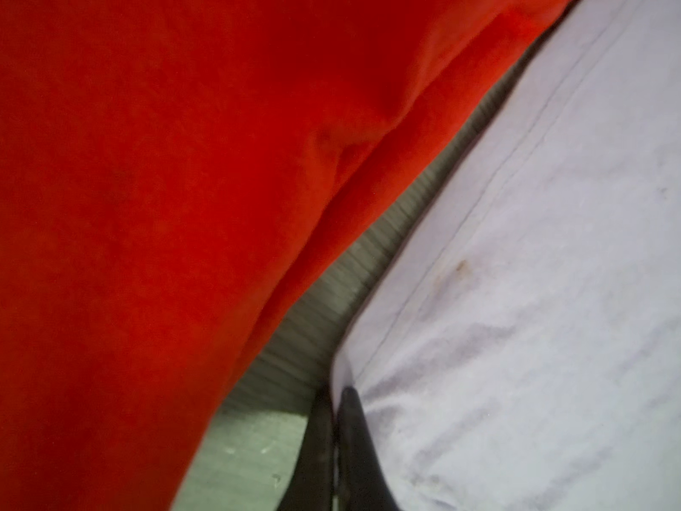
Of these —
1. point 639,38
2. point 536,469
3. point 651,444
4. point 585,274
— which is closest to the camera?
point 639,38

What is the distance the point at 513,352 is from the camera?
114 millimetres

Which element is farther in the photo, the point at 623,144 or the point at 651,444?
the point at 651,444

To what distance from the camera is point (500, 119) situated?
0.085 m

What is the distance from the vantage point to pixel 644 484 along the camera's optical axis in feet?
0.678

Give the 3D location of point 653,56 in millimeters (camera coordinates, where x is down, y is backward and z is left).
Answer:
(-63, -97, -106)

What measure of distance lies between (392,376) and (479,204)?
0.060m

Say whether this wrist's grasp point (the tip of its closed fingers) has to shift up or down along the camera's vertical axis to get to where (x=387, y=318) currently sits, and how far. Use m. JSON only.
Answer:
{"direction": "up", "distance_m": 0.029}

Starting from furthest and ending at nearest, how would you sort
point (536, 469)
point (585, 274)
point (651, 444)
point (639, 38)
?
point (651, 444) > point (536, 469) > point (585, 274) > point (639, 38)

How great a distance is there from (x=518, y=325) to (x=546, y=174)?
52 mm

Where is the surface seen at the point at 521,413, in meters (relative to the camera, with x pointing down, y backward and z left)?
(0.063, -0.126, -0.077)

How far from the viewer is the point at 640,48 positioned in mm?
94

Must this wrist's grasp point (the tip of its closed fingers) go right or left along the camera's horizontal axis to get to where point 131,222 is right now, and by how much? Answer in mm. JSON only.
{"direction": "left", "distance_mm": 33}

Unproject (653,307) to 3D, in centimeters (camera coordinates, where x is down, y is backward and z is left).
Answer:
(2.4, -14.3, -15.1)

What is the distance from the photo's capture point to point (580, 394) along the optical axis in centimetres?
14.1

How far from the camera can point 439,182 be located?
0.086m

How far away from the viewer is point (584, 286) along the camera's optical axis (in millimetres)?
118

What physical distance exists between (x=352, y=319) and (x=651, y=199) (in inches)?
5.21

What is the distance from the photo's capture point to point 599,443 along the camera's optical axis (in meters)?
0.162

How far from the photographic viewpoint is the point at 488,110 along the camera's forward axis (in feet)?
0.275

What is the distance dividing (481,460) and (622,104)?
0.137 metres

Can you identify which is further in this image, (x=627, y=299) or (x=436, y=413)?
(x=627, y=299)

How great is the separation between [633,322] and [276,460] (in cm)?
17.0

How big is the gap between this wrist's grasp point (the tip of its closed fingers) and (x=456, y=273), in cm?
6.0

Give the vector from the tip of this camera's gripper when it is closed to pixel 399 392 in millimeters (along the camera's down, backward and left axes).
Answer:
(-4, -5, -24)
